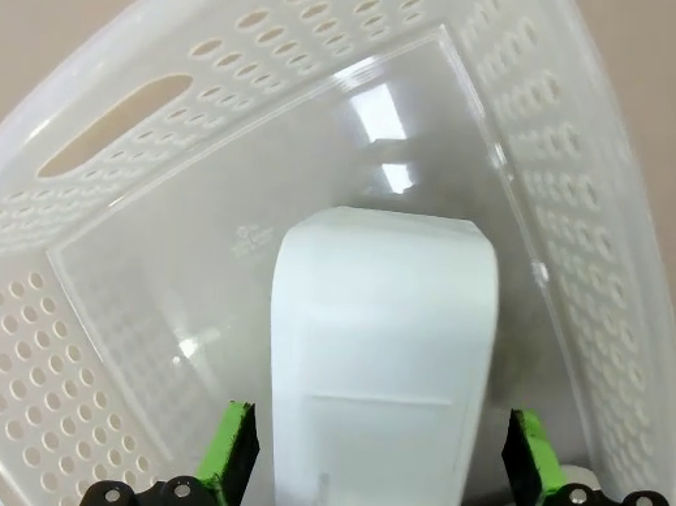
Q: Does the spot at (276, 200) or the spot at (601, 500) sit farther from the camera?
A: The spot at (276, 200), by depth.
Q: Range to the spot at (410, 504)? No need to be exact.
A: Roughly 10cm.
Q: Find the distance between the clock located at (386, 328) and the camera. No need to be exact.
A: Estimated at 9cm.
